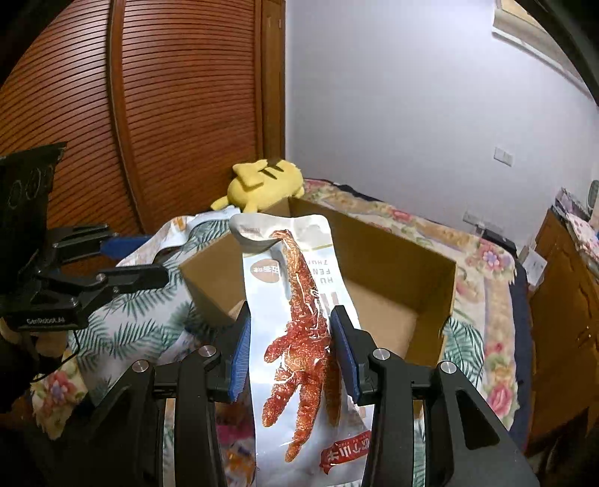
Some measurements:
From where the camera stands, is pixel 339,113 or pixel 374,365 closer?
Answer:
pixel 374,365
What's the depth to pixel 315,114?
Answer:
1.81 meters
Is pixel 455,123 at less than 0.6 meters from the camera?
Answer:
no
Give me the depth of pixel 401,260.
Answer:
0.33 meters
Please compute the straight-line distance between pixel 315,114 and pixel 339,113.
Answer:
0.23 meters
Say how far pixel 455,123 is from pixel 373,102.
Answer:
0.67 meters
